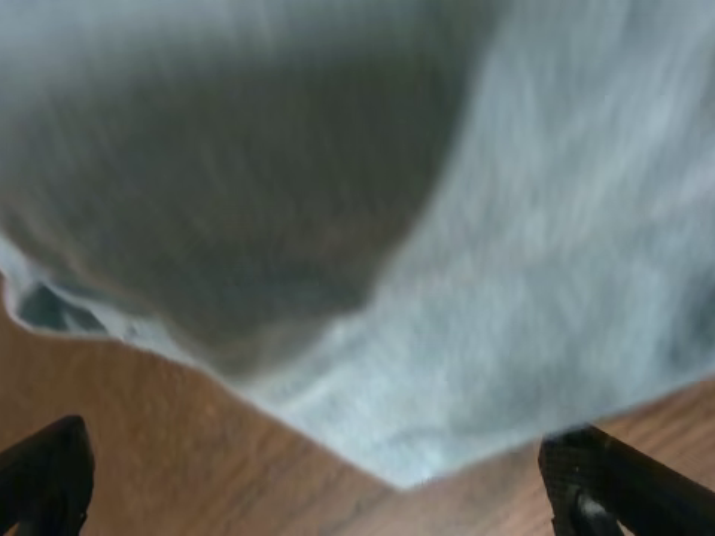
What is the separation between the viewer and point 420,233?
104mm

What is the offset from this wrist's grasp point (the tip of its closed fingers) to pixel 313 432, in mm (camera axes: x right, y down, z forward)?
(-3, 7, 23)

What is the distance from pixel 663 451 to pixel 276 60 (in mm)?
114

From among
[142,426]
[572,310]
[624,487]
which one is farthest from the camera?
[142,426]

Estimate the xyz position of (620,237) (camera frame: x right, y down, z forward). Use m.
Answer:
(0.048, -0.006, 0.093)

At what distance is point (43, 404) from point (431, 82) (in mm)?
154

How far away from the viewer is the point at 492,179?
9.8 cm

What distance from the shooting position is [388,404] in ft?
0.36

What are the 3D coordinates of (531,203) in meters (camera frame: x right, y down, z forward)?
(0.033, -0.013, 0.096)

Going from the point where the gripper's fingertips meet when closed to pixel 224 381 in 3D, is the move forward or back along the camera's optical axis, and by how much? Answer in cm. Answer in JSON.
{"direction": "forward", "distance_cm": 2.9}

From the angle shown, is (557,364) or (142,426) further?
(142,426)

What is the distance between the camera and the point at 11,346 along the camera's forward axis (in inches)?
6.01

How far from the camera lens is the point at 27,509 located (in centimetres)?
7.2

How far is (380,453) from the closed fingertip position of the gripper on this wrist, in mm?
25

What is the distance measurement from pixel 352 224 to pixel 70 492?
7.6 cm

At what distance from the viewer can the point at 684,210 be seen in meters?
0.09

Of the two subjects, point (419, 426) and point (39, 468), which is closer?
point (39, 468)

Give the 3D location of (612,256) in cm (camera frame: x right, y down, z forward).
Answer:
(4.7, -0.2, 9.4)

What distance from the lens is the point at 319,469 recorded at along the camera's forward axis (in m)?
0.12

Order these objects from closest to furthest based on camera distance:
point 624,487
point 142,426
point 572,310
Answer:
point 624,487
point 572,310
point 142,426

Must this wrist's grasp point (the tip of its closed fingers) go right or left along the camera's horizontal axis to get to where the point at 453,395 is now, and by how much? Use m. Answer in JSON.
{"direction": "right", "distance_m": 0.029}

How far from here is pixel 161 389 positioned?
13.5 centimetres

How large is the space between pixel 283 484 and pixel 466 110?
10.2 centimetres

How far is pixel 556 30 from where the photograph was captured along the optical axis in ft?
0.30

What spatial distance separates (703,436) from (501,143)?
67mm

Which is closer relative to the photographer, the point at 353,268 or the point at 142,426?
the point at 353,268
